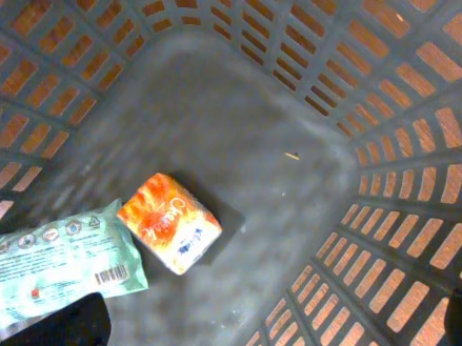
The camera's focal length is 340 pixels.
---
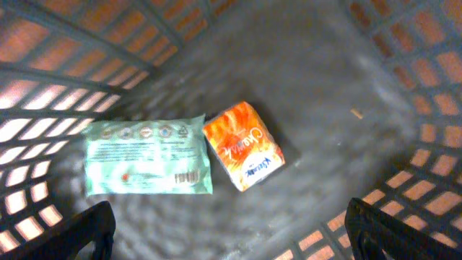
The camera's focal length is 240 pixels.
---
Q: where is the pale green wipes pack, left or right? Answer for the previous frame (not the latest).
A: Left.
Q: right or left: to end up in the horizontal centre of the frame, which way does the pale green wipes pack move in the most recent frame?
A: Right.
